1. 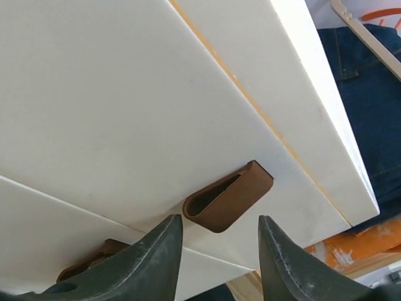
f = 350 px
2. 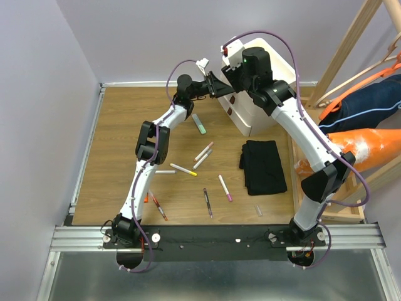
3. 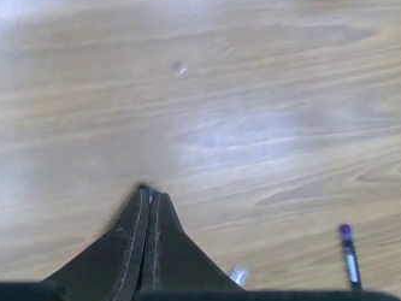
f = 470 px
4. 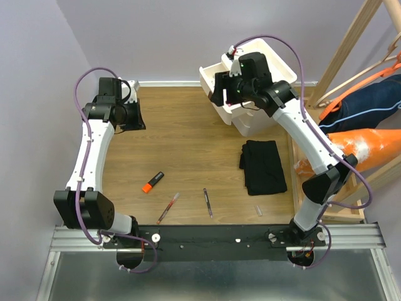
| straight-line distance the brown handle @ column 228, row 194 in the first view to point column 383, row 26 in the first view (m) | 0.578 |
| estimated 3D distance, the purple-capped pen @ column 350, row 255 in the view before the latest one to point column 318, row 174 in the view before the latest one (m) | 0.090 |
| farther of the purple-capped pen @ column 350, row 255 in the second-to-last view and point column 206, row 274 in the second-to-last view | purple-capped pen @ column 350, row 255 in the second-to-last view |
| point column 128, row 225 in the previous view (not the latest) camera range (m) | 0.110 |
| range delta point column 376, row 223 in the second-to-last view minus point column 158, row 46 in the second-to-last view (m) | 0.110 |
